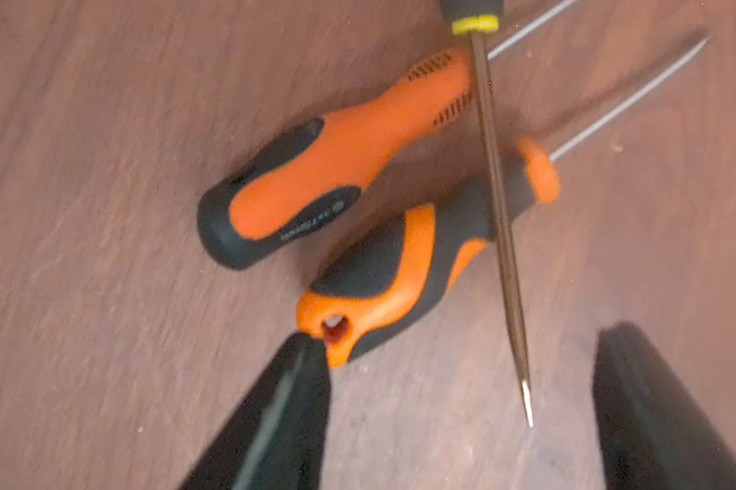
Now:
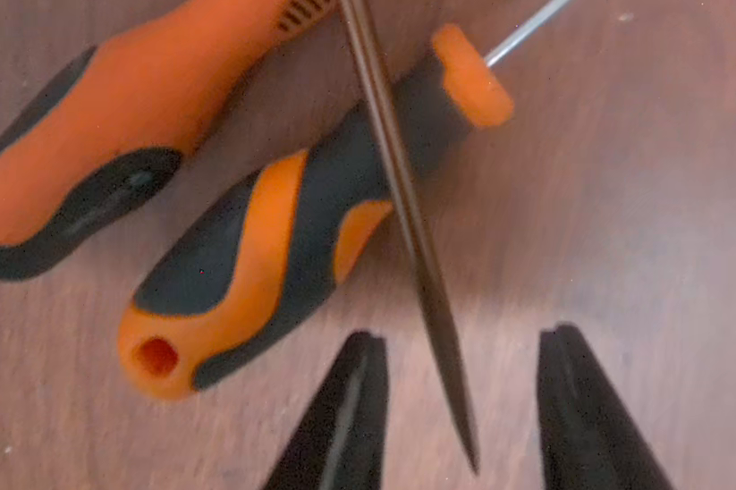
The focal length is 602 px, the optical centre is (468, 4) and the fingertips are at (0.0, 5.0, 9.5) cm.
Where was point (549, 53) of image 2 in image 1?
[573, 165]
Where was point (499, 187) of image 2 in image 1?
[534, 249]
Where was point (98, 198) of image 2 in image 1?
[312, 216]
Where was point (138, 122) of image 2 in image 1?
[348, 168]
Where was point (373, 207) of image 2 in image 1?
[476, 244]
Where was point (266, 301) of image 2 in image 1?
[412, 297]
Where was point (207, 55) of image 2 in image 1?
[394, 133]
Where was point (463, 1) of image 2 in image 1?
[527, 125]
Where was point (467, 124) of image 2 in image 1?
[534, 198]
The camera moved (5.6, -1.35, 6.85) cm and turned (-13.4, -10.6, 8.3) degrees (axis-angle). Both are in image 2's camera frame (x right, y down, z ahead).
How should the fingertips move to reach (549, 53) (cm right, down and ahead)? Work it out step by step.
Same point in image 1: (573, 165)
Lens distortion: small
Corrected for the turn = (573, 165) rotated by (13.4, 10.6, -8.3) degrees = (701, 0)
Shift in x = 701 - 549 = 152 px
Pixels from centre = 701 - 468 = 233 px
Depth = (focal length * move right - pixels from centre * move ahead) / shift = (602 * 5.6 - 233 * 6.85) / 152 = (3371.2 - 1596.05) / 152 = 1775.15 / 152 = 11.7 cm
Right of the camera = (x - centre x) * depth / focal length = (549 - 468) * 11.7 / 602 = 1.6 cm
Down from the camera = (y - centre y) * depth / focal length = (53 - 4) * 11.7 / 602 = 1.0 cm
Offset = (right, down, depth) - fingertips = (1.6, 1.0, 11.7) - (0.0, 5.0, 9.5) = (1.6, -4.0, 2.2) cm
If I closed now, would that point be between the fingertips? no
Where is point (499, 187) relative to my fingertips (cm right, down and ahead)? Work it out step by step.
Same point in image 1: (534, 249)
Lens distortion: small
Corrected for the turn = (534, 249) rotated by (13.4, 10.6, -8.3) degrees = (667, 84)
Shift in x = 667 - 499 = 168 px
Pixels from centre = 667 - 468 = 199 px
Depth = (focal length * move right - pixels from centre * move ahead) / shift = (602 * 5.6 - 199 * 6.85) / 168 = (3371.2 - 1363.15) / 168 = 2008.05 / 168 = 12.0 cm
Right of the camera ≈ 0.6 cm
Down from the camera ≈ 3.4 cm
Offset = (right, down, depth) - fingertips = (0.6, 3.4, 12.0) - (0.0, 5.0, 9.5) = (0.6, -1.6, 2.5) cm
If I closed now, would that point be between the fingertips? no
